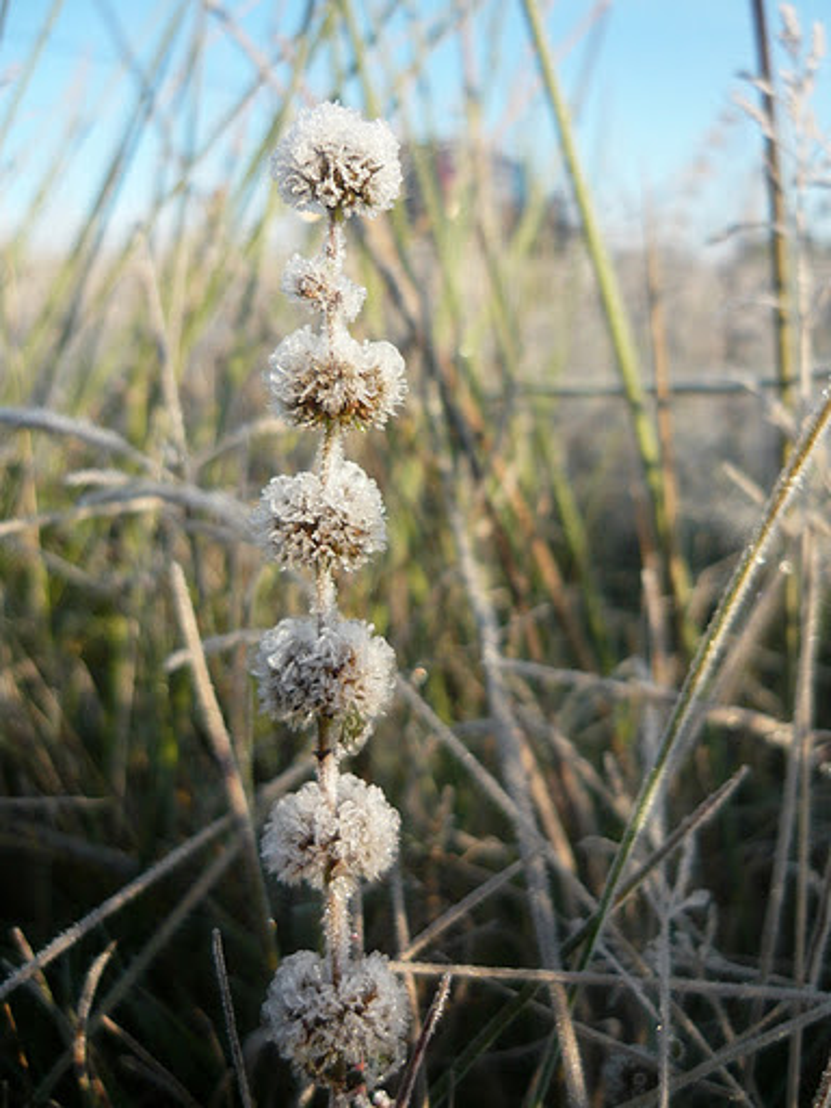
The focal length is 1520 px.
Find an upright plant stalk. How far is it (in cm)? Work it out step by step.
Location: (332, 650)
Edges: (332, 104), (332, 1100)
Span in the image = 1100 − 104 = 996 px
True span ≈ 13.5 cm
Depth = focal length × true span / span in the image = 1520 × 13.5 / 996 = 20.6 cm
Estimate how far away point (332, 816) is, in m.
0.209
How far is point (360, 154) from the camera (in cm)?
19.9
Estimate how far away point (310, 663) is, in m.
0.204
